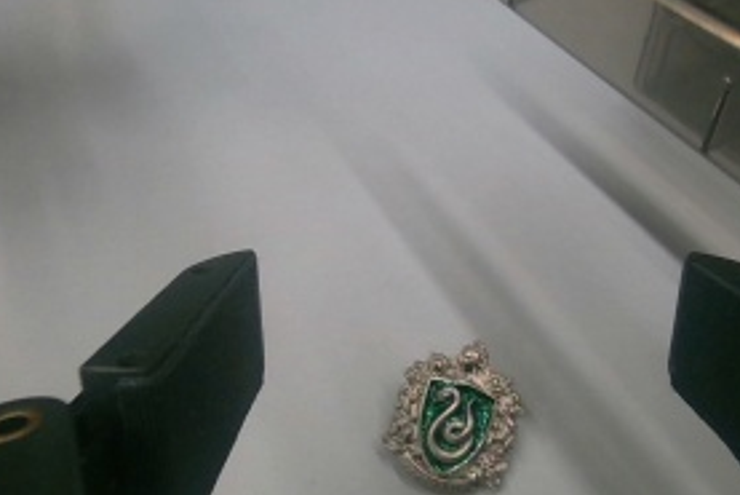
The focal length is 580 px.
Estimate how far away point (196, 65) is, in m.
0.278
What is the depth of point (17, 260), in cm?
21.0
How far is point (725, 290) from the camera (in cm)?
7.7
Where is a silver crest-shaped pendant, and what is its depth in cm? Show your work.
Position in the image: (452, 429)
Endpoints: (435, 484), (481, 345)
Size in the image = sqrt((481 - 435)^2 + (484 - 345)^2) = 146 px
Real size ≈ 3.9 cm
Distance from the camera = focal length * real size / size in the image = 580 * 3.9 / 146 = 15.5 cm
